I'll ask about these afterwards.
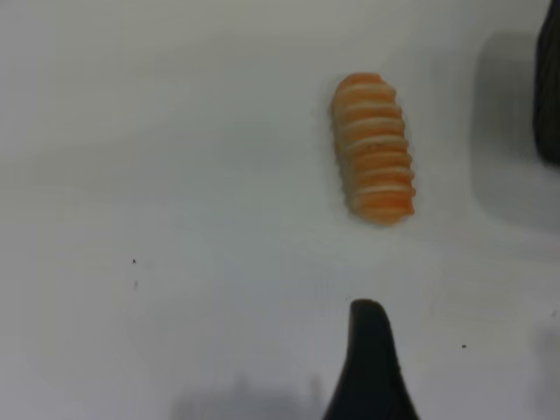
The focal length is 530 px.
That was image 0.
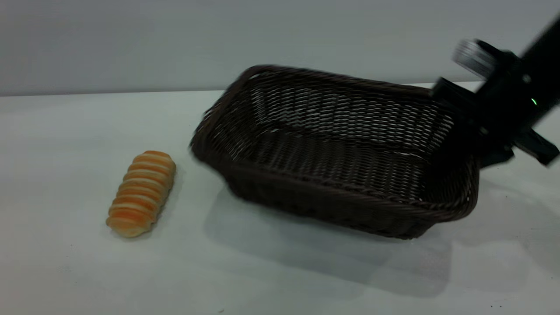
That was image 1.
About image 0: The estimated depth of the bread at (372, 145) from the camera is 477 millimeters.
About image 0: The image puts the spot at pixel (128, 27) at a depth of 552 millimeters.
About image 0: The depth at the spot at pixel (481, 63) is 557 millimeters.
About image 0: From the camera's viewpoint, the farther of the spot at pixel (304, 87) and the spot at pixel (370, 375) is the spot at pixel (304, 87).
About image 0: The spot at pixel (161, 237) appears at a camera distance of 484 millimeters.
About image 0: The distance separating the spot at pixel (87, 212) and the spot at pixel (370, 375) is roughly 441 millimeters.
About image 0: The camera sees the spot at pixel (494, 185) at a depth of 514 millimeters.
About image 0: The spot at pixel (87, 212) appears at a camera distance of 489 millimeters.
